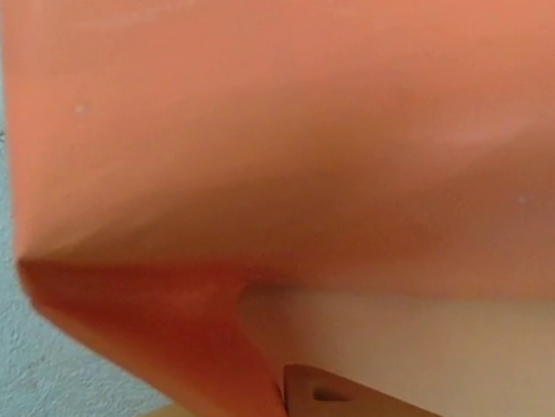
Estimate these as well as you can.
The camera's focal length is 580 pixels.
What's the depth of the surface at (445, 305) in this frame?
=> It's 0.114 metres away.
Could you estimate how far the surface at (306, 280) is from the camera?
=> Roughly 0.114 metres from the viewpoint.
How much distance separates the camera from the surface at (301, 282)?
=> The camera is 0.114 metres from the surface at (301, 282).
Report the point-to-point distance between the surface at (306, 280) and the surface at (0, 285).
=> approx 0.058 metres
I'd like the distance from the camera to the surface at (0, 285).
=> 0.107 metres or so.
